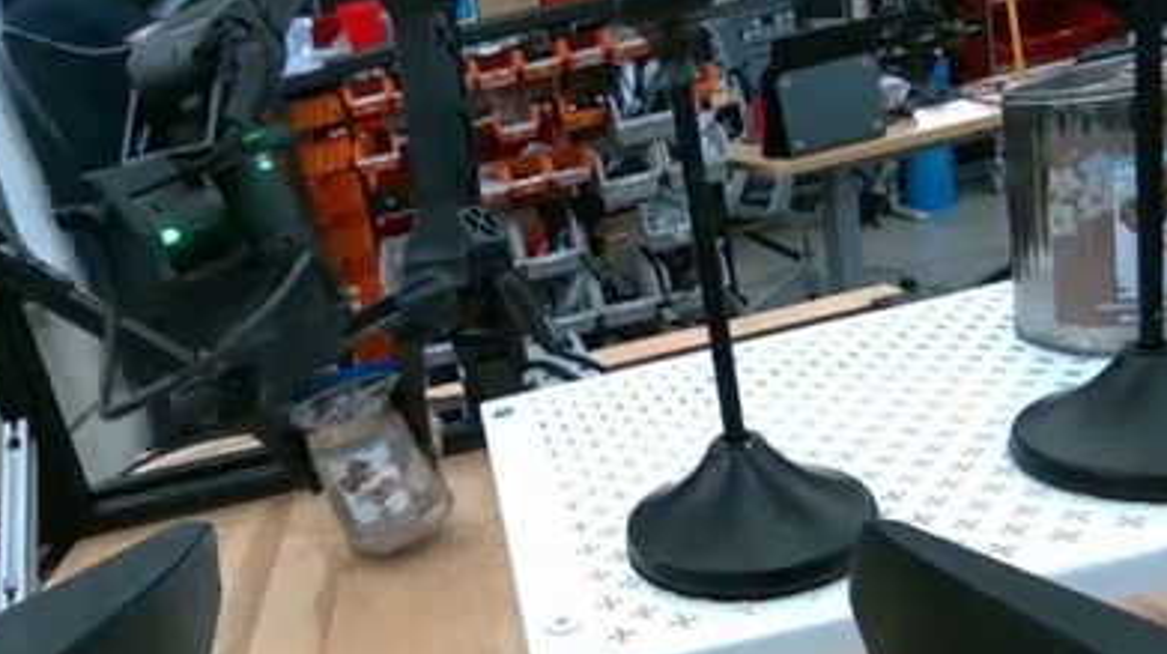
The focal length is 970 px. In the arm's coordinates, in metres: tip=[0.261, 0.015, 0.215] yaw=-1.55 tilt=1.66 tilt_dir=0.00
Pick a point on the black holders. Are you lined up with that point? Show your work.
Black holders: pixel (747, 509)
Where the gripper would land if lowered straight down: below the picture
Gap right in the picture ≈ 0.056 m
Gap up in the picture ≈ 0.140 m
Picture right, in the arm's axes = (cos(yaw), sin(yaw)) = (cos(-1.55), sin(-1.55)) = (0.021, -1.000)
Picture up, in the arm's axes = (-sin(yaw), cos(yaw)) = (1.000, 0.021)
Move = gap right × picture right + gap up × picture up = 0.056 × (0.021, -1.000) + 0.140 × (1.000, 0.021) = (0.141, -0.053) m
Target = tip + move = (0.261, 0.015) + (0.141, -0.053) = (0.402, -0.038) m
Length of the move = √(0.141² + (-0.053)²) = 0.151 m
Lined up (within 0.02 m)? 0.151 ≥ 0.02, so no
